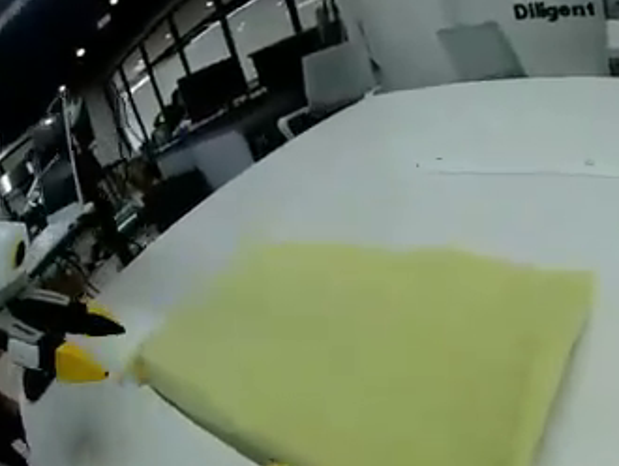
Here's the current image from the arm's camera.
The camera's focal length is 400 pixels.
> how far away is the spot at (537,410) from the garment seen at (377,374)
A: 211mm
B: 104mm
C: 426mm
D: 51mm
B
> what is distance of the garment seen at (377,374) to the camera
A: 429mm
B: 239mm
B
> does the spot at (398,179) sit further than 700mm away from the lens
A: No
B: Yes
A
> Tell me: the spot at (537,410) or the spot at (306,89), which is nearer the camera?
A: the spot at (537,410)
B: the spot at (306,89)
A
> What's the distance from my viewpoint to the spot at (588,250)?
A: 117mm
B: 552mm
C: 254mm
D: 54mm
C
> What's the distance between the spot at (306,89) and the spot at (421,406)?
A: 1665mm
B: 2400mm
B
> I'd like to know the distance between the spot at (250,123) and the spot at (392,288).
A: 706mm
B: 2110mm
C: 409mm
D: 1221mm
B
